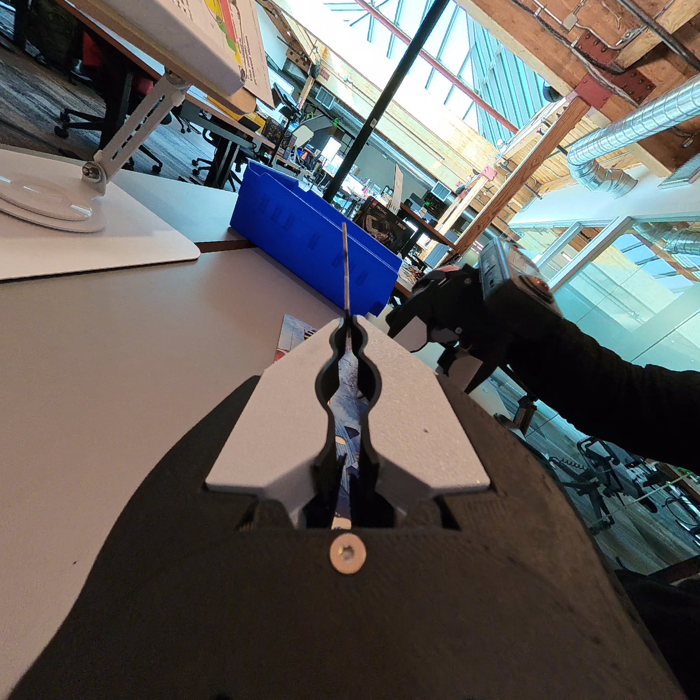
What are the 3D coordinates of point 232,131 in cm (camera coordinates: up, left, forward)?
(162.9, 87.2, 218.6)

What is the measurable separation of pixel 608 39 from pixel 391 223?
330.5 cm

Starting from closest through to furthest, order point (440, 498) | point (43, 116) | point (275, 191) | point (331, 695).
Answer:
point (331, 695)
point (440, 498)
point (275, 191)
point (43, 116)

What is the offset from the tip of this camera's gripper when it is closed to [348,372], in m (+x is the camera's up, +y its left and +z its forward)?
(-0.042, 0.002, 0.193)

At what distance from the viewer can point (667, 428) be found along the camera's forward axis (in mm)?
344

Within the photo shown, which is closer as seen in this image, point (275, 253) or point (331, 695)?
point (331, 695)

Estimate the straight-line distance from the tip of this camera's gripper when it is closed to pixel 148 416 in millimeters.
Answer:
130

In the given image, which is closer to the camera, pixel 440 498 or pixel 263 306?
pixel 440 498

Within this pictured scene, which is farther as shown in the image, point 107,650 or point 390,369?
point 390,369

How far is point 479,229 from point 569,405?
12.934 ft

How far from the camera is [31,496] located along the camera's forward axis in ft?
0.39

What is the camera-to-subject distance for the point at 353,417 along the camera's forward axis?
28.5cm

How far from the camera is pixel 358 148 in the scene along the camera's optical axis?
1.33 meters

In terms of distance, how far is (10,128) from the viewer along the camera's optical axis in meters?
1.71

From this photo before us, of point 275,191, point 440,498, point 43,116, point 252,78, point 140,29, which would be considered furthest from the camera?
point 43,116

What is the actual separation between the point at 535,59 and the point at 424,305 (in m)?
4.41

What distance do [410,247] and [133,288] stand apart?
107.98 inches

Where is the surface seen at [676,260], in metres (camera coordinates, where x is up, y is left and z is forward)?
(0.861, -3.125, 2.814)

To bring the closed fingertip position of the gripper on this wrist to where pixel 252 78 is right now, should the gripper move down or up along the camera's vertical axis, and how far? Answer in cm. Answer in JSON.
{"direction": "up", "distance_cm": 27.7}

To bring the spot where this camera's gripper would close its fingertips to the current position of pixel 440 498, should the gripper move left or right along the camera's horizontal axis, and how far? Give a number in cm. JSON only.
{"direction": "right", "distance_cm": 1.9}

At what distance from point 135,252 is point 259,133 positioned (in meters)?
2.82

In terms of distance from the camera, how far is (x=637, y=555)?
245.4cm

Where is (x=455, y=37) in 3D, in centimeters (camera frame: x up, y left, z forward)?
(481.7, -161.9, 452.0)

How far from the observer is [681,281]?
2.73 m

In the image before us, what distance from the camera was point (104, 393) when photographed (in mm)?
166

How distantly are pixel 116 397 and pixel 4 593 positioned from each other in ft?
0.29

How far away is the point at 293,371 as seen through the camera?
96mm
